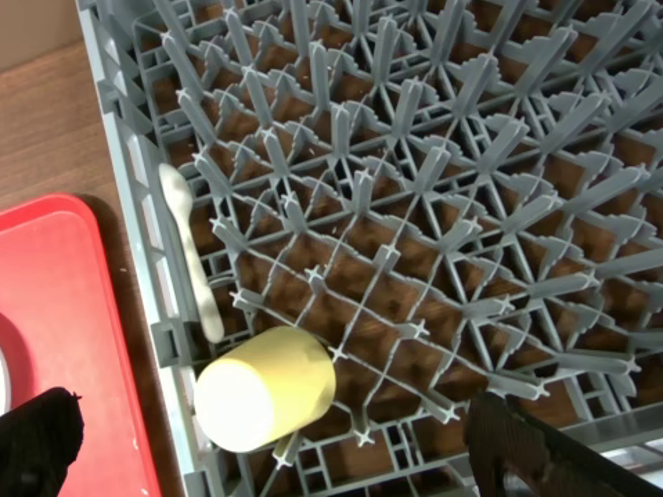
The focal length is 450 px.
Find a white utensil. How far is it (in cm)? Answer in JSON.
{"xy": [177, 191], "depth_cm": 37.9}
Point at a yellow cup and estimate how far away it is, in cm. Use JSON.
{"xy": [266, 388], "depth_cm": 27.1}
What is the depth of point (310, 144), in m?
0.396
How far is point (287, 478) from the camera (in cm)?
35.0
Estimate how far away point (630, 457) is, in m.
0.273
